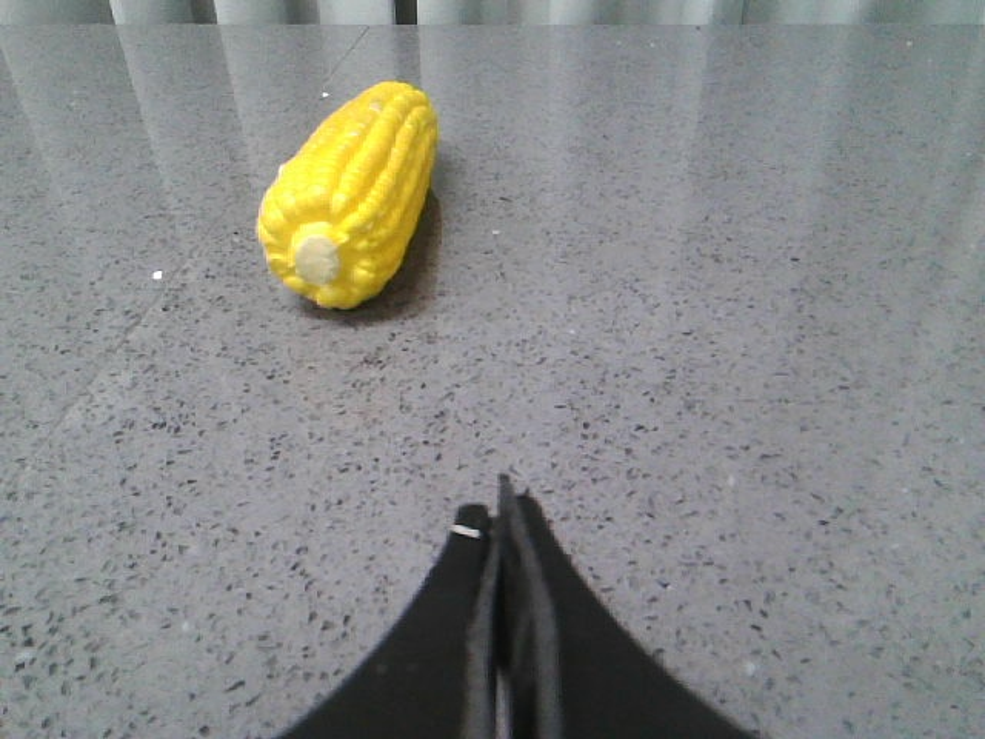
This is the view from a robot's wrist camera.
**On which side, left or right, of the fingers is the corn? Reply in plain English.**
left

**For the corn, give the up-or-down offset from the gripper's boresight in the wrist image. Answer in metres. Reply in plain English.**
I'd say 0.030 m up.

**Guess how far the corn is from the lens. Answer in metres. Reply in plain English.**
The depth is 0.236 m.

